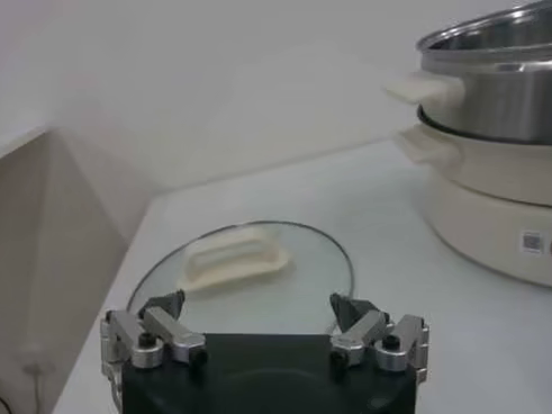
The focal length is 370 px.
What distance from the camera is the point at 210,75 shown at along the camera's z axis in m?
0.712

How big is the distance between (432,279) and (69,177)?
73.5 centimetres

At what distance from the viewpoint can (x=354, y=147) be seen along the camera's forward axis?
2.534ft

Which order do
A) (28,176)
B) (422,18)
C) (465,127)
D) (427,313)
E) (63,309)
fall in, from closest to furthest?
(465,127), (427,313), (422,18), (28,176), (63,309)

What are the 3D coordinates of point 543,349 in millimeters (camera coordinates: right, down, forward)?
(224, 119, 328)

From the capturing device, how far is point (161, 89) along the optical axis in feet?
2.344

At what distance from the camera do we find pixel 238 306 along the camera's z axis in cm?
43.6

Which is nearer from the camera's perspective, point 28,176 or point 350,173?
point 350,173

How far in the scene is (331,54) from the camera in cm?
71.7

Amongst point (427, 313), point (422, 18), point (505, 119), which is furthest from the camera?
point (422, 18)

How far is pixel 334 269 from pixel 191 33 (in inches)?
20.08

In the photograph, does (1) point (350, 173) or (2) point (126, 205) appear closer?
(1) point (350, 173)

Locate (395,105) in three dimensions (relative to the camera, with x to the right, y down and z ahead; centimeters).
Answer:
(23.8, -20.4, 76.5)

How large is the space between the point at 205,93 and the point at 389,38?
365 mm

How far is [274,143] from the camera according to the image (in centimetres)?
77.5

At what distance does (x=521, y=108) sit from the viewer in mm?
293

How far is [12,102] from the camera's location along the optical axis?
702mm

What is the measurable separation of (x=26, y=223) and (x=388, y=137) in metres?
0.835

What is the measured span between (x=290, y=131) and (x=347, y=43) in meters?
0.194

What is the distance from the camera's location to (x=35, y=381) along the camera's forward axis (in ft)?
3.438

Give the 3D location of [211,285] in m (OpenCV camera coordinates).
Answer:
(-0.084, 0.102, 0.477)

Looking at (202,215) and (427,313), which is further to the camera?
(202,215)

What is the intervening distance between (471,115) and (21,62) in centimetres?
77.0
